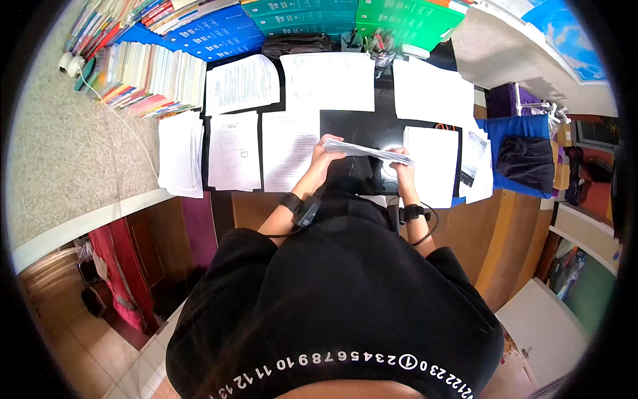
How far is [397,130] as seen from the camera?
656 mm

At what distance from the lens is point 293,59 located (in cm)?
57.8

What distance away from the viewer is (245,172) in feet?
2.437

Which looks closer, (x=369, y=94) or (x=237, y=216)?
(x=369, y=94)

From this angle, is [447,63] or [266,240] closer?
[266,240]

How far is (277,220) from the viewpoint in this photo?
41.7 cm

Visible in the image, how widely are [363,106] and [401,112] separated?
0.463 ft

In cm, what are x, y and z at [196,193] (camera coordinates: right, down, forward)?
(-50.4, 0.3, 75.2)

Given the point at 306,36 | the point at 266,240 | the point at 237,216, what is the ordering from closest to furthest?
the point at 266,240 → the point at 306,36 → the point at 237,216

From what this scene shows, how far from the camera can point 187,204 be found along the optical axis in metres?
1.573

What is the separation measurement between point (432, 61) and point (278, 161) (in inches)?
28.25

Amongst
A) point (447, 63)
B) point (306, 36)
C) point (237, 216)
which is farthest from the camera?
point (237, 216)

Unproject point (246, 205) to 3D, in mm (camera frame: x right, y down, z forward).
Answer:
(-535, 93, 1490)

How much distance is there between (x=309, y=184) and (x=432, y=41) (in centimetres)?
66.4

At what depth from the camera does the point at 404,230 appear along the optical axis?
1.534 ft

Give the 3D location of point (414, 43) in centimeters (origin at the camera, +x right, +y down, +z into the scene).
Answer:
(34.5, -52.3, 50.9)

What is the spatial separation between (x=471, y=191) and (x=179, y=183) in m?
1.462

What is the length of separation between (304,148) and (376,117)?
0.276 metres

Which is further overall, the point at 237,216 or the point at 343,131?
the point at 237,216

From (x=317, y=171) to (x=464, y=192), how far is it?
936 mm

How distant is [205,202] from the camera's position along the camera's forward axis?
154.0cm

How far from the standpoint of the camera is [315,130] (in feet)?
2.257

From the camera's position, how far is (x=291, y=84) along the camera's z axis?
0.656m
